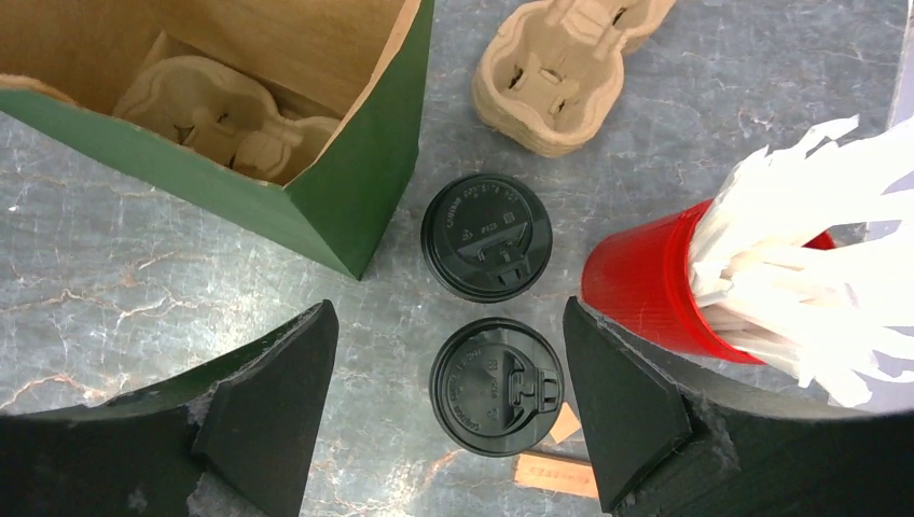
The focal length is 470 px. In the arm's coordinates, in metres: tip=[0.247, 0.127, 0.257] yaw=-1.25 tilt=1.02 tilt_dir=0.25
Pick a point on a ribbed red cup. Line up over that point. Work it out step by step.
Ribbed red cup: pixel (636, 288)
Going straight down, the gripper lands at: (421, 318)
Gap right in the image: about 0.144 m
Gap up in the image: about 0.020 m
Image right, in the arm's axes = (cos(yaw), sin(yaw)) = (cos(-1.25), sin(-1.25)) = (0.315, -0.949)
Image up, in the arm's axes = (-sin(yaw), cos(yaw)) = (0.949, 0.315)
Move = gap right * image right + gap up * image up = 0.144 * (0.315, -0.949) + 0.020 * (0.949, 0.315) = (0.064, -0.130) m
Goal = tip + move = (0.247, 0.127) + (0.064, -0.130) = (0.311, -0.003) m
Length of the move = sqrt(0.064^2 + (-0.130)^2) = 0.145 m
Lined up already (within 0.02 m)? 0.145 >= 0.02, so no
